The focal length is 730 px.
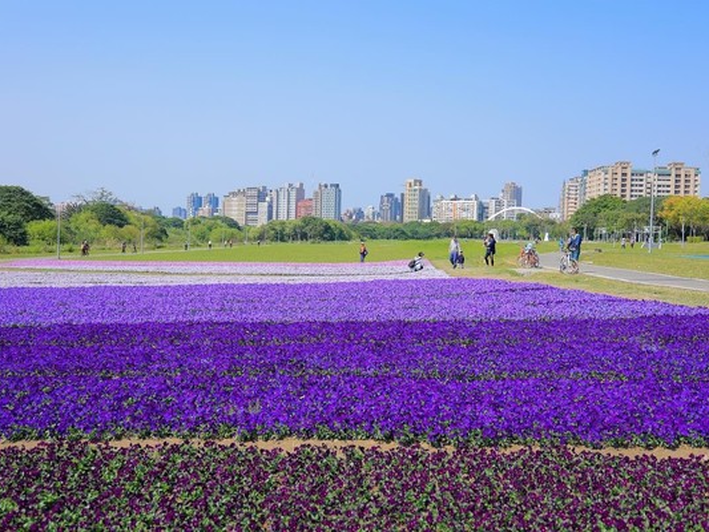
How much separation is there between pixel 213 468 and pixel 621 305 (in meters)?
14.0

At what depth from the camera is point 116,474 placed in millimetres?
6451

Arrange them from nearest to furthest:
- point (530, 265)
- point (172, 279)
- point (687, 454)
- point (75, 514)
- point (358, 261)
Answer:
point (75, 514) → point (687, 454) → point (172, 279) → point (530, 265) → point (358, 261)

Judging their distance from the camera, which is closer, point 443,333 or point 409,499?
point 409,499

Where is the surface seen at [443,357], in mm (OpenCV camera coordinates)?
(1401, 1433, 11405)

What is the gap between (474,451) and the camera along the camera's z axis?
7.10m

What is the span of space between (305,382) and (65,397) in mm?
2934

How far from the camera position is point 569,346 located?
1233cm

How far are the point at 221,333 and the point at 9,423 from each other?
5976mm

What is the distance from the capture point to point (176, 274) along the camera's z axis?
34.5 metres

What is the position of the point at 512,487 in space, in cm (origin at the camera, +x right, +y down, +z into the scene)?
(133, 187, 611)

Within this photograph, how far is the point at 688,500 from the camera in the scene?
234 inches

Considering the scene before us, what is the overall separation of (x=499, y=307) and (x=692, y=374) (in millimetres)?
7572

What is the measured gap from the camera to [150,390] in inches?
357

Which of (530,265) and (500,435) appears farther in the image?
(530,265)

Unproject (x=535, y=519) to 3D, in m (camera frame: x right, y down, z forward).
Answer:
(1.37, 1.92, 5.50)

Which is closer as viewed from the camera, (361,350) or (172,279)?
(361,350)

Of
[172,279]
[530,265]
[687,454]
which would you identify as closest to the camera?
[687,454]

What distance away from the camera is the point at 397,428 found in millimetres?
7691

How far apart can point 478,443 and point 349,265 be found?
36025 millimetres

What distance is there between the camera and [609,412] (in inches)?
319

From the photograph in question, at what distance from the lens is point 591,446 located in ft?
24.4

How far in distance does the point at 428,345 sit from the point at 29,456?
7.11 m
